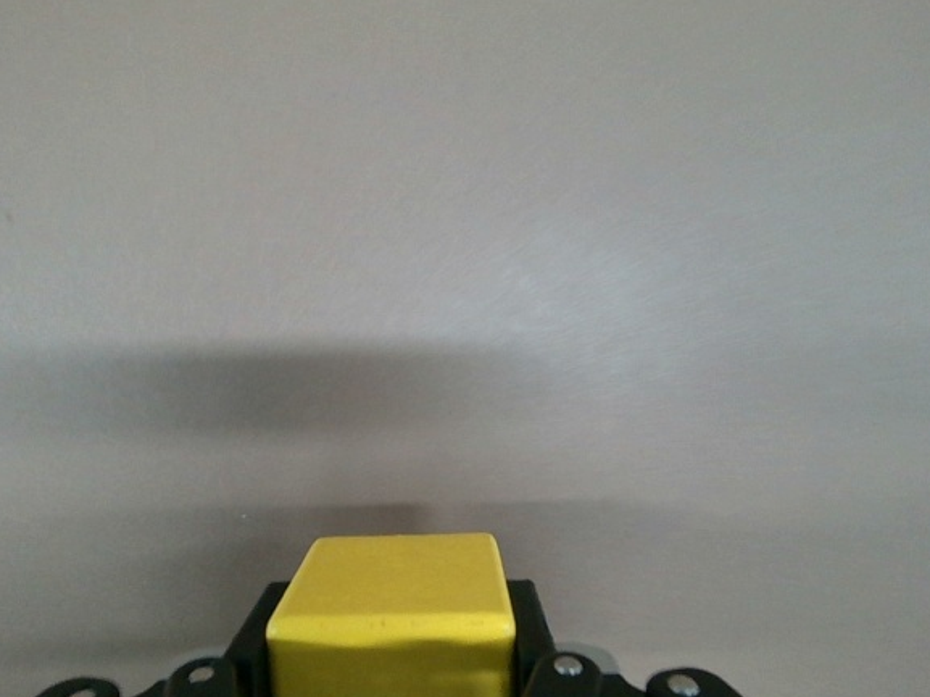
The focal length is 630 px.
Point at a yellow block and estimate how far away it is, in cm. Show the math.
Pixel: (390, 630)
Edges: (269, 652), (511, 652)
Apparent size = 511 - 269 = 242 px
Physical size ≈ 4.9 cm
Depth = focal length * physical size / apparent size = 630 * 4.9 / 242 = 12.8 cm
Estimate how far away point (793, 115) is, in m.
0.216
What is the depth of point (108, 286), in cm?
21.6
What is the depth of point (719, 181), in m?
0.217
